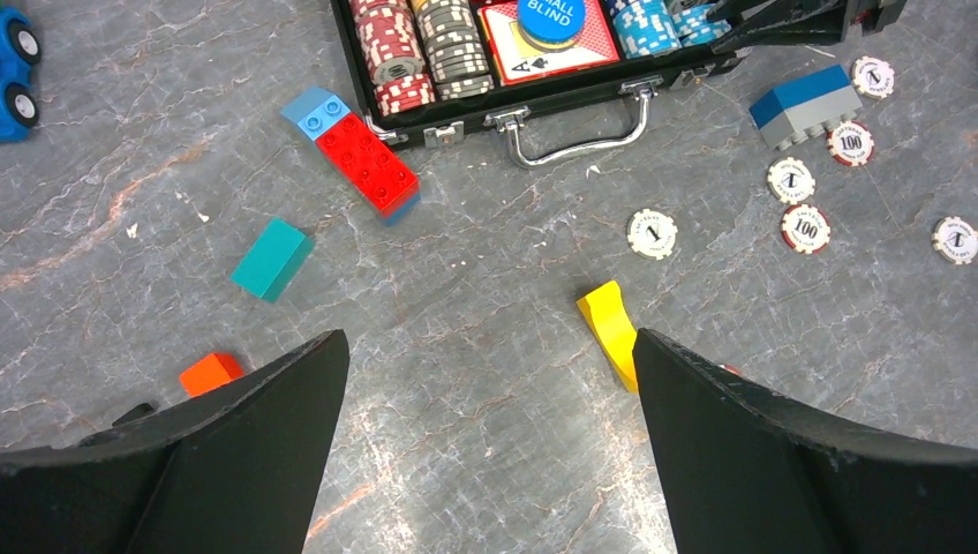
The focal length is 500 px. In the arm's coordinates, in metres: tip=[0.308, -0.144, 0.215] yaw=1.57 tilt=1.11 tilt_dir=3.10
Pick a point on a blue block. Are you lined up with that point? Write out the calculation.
Blue block: at (317, 109)
Spot straight below the gripper: (471, 371)
Offset right in the image ≈ -0.102 m
Offset up in the image ≈ 0.164 m
Image right, in the arm's axes = (cos(yaw), sin(yaw)) = (cos(1.57), sin(1.57)) = (0.001, 1.000)
Image up, in the arm's axes = (-sin(yaw), cos(yaw)) = (-1.000, 0.001)
Move = offset right × image right + offset up × image up = -0.102 × (0.001, 1.000) + 0.164 × (-1.000, 0.001) = (-0.164, -0.102) m
New position = tip + move = (0.308, -0.144) + (-0.164, -0.102) = (0.144, -0.246) m
Length of the move = √((-0.164)² + (-0.102)²) = 0.193 m
Lined up (within 0.02 m)? 0.193 ≥ 0.02, so no
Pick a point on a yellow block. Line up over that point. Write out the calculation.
Yellow block: at (602, 306)
Spot straight below the gripper: (471, 371)
Offset right in the image ≈ 0.089 m
Offset up in the image ≈ 0.043 m
Image right, in the arm's axes = (cos(yaw), sin(yaw)) = (cos(1.57), sin(1.57)) = (0.001, 1.000)
Image up, in the arm's axes = (-sin(yaw), cos(yaw)) = (-1.000, 0.001)
Move = offset right × image right + offset up × image up = 0.089 × (0.001, 1.000) + 0.043 × (-1.000, 0.001) = (-0.043, 0.089) m
New position = tip + move = (0.308, -0.144) + (-0.043, 0.089) = (0.265, -0.055) m
Length of the move = √((-0.043)² + 0.089²) = 0.099 m
Lined up before the move (within 0.02 m)? 0.099 ≥ 0.02, so no
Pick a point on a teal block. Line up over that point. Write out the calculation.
Teal block: at (266, 270)
Spot straight below the gripper: (471, 371)
Offset right in the image ≈ -0.134 m
Offset up in the image ≈ 0.064 m
Image right, in the arm's axes = (cos(yaw), sin(yaw)) = (cos(1.57), sin(1.57)) = (0.001, 1.000)
Image up, in the arm's axes = (-sin(yaw), cos(yaw)) = (-1.000, 0.001)
Move = offset right × image right + offset up × image up = -0.134 × (0.001, 1.000) + 0.064 × (-1.000, 0.001) = (-0.064, -0.134) m
New position = tip + move = (0.308, -0.144) + (-0.064, -0.134) = (0.244, -0.278) m
Length of the move = √((-0.064)² + (-0.134)²) = 0.148 m
Lined up before the move (within 0.02 m)? 0.148 ≥ 0.02, so no
